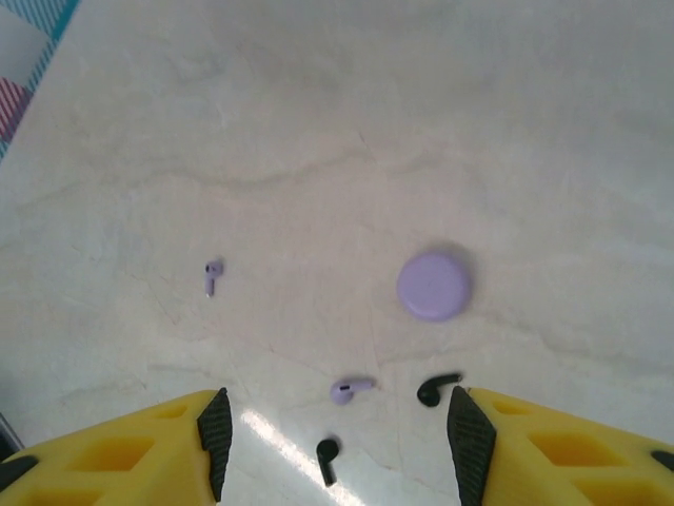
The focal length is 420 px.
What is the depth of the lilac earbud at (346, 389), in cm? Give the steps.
Actual size ~ 2.6 cm
Edges: (332, 398), (363, 379)
Size in the image = sqrt((363 - 332)**2 + (398 - 379)**2) = 36 px
Depth = focal length * actual size / size in the image = 420 * 2.6 / 36 = 30.3 cm
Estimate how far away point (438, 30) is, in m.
0.338
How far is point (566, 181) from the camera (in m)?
0.277
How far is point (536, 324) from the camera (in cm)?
26.9
